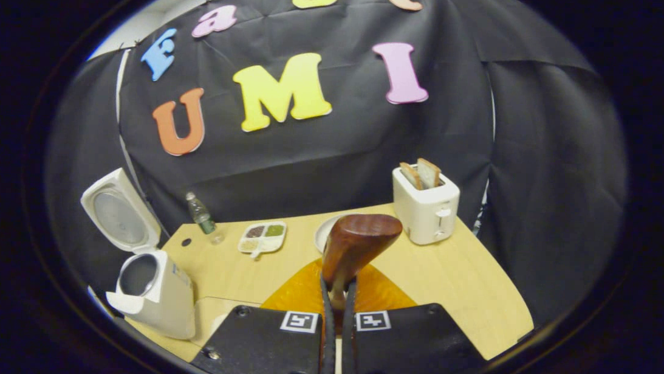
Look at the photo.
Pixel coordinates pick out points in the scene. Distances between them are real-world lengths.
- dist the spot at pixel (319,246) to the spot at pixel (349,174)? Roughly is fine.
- Around 35 cm, point to point.
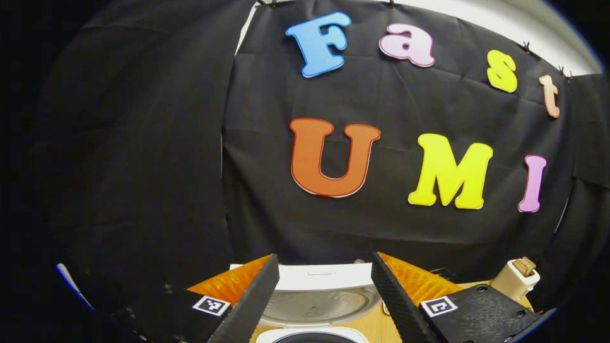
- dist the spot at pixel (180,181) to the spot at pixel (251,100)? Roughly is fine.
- Around 41 cm, point to point.
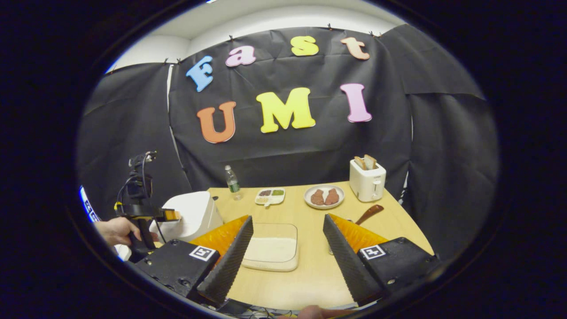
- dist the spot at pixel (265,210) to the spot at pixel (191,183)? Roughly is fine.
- Around 69 cm, point to point.
